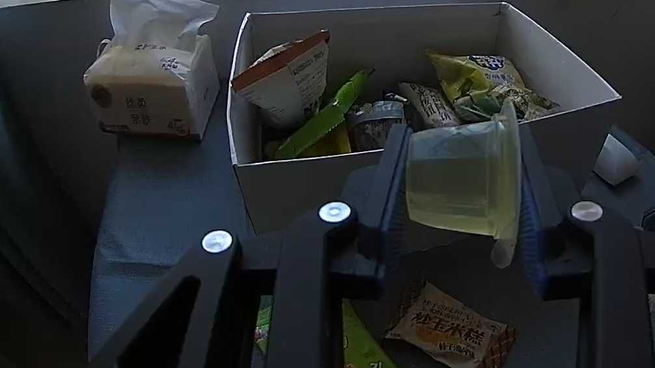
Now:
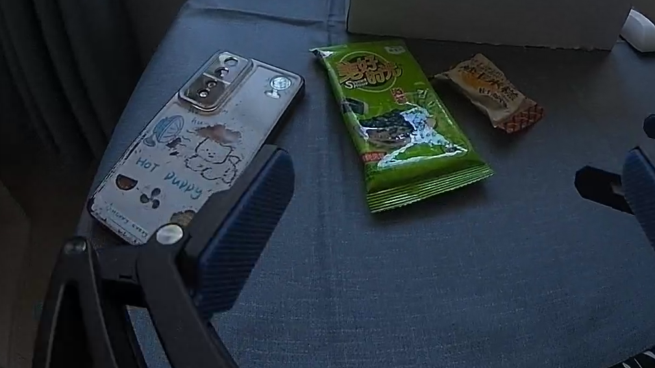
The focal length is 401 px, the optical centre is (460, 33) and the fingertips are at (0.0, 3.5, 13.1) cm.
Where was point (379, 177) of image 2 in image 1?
out of view
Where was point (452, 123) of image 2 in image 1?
out of view
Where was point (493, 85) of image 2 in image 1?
[454, 334]
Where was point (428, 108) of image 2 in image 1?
out of view
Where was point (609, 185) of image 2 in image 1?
out of view
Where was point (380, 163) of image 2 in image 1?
out of view
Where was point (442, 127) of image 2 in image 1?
out of view
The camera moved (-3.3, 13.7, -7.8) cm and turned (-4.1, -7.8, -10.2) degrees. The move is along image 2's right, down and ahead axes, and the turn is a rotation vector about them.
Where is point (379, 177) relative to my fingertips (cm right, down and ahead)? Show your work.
Match in image 1: out of view, so can't triangulate
Estimated depth ≈ 20.7 cm
Right of the camera ≈ -4.5 cm
Down from the camera ≈ 7.9 cm
From the fingertips = (right, down, depth) - fingertips = (-4.5, 7.9, 20.7) - (0.0, 3.5, 13.1) = (-4.5, 4.4, 7.6) cm
Would closing now pinch that exact spot? no
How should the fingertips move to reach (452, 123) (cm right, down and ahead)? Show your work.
Match in image 1: out of view, so can't triangulate
Estimated depth ≈ 25.8 cm
Right of the camera = (x - centre x) × depth / focal length = (452 - 460) × 25.8 / 401 = -0.5 cm
Down from the camera = (y - centre y) × depth / focal length = (123 - 33) × 25.8 / 401 = 5.8 cm
From the fingertips = (right, down, depth) - fingertips = (-0.5, 5.8, 25.8) - (0.0, 3.5, 13.1) = (-0.5, 2.3, 12.7) cm
Would closing now pinch that exact spot? no
